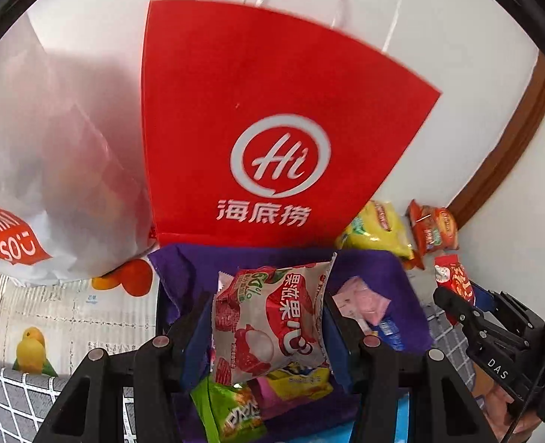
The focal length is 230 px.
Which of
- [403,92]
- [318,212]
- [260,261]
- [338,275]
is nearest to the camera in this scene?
[403,92]

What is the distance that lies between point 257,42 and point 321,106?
2.64 inches

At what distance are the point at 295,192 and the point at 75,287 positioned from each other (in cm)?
27.9

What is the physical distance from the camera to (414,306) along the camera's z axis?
274mm

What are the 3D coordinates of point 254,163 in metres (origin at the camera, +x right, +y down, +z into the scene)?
(-0.015, -0.048, 0.186)

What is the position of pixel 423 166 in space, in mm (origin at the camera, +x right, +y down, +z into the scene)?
(301, -115, 380)

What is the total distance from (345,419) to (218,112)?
0.281 m

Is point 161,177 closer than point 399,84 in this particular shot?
No

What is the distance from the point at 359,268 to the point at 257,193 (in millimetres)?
195

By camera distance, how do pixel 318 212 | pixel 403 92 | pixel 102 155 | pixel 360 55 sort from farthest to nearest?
pixel 318 212, pixel 102 155, pixel 403 92, pixel 360 55

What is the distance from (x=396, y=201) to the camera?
0.447 meters

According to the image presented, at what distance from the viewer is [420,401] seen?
0.046 metres

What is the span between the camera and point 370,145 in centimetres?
18.4

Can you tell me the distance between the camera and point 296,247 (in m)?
0.283

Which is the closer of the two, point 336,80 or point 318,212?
point 336,80

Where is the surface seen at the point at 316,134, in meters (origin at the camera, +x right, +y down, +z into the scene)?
(0.035, -0.070, 0.173)

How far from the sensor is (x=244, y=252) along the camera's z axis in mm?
262

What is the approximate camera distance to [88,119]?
0.148m

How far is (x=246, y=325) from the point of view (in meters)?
0.097

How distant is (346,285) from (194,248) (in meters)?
0.200

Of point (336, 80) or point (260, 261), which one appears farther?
point (260, 261)

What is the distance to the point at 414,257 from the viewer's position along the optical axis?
405 mm
